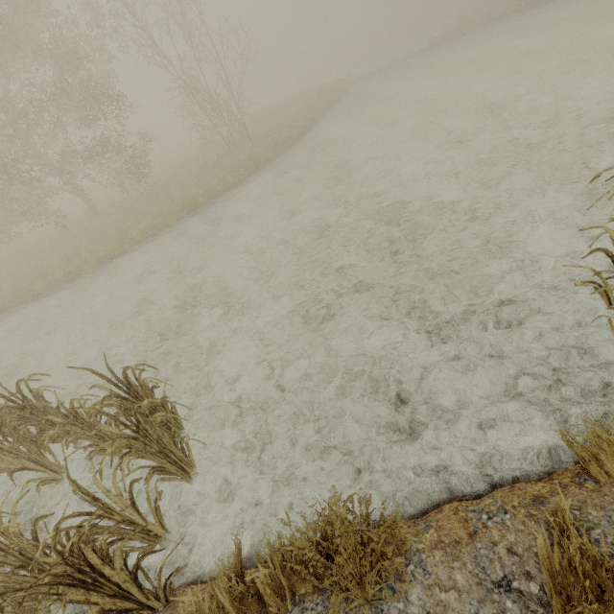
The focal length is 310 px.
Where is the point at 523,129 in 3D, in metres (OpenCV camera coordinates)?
(5.84, -4.81, 8.29)

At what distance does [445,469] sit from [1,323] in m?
15.4

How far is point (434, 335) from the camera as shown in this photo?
4207 millimetres

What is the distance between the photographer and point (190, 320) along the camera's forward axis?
271 inches

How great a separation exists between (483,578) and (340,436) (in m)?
1.90

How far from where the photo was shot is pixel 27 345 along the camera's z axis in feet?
30.0

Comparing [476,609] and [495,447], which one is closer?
[476,609]

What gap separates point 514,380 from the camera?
337cm

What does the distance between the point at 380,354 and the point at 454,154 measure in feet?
23.8

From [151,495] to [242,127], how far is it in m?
20.8

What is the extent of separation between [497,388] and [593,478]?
1244 millimetres

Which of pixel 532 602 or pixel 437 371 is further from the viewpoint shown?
pixel 437 371

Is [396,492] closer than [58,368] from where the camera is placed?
Yes

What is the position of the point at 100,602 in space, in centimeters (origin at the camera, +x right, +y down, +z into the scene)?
(-148, 211, 220)

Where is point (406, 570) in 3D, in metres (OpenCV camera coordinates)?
(0.65, 1.73, 2.02)

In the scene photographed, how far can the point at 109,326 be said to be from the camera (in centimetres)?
814

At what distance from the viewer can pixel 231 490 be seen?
359cm

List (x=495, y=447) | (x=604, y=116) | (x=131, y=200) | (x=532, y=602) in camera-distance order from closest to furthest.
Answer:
(x=532, y=602), (x=495, y=447), (x=604, y=116), (x=131, y=200)

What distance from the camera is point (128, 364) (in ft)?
21.2

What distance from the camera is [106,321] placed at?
8.45 meters

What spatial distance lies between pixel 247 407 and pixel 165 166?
3294 centimetres

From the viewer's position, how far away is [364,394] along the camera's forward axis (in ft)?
12.8

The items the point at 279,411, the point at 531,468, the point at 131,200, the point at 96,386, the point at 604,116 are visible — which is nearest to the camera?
the point at 531,468
